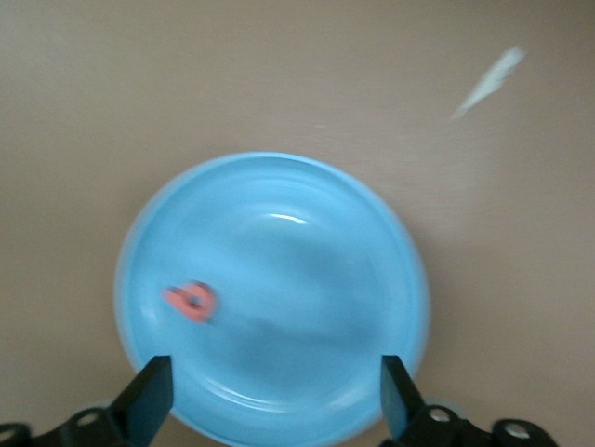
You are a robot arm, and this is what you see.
Input: Is the spot at <215, 352> at less than 10 cm from the camera? Return JSON.
Output: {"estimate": false}
Input: From this vantage point, how far off is the spot at <400, 270> (centimeters)? Return JSON.
Output: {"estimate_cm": 23}
Input: Is the gap between the camera and the spot at <221, 20> smaller than 40 cm? Return JSON.
Output: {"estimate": true}
Input: What depth would a depth sensor at the camera report for the blue plate at <308, 262> (centimeters)? Return JSON.
Output: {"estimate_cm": 25}
Input: Compute the depth of the spot at <93, 93> in camera coordinates. I need it in centimeters. Return JSON.
Output: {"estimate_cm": 25}
Input: i need the depth for the spot at <337, 240>
I need it in centimeters. Return JSON.
Output: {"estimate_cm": 24}
Input: Can you measure the blue plate at <308, 262> to the spot at <93, 93> (centimeters)? Return JSON.
Output: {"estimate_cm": 19}
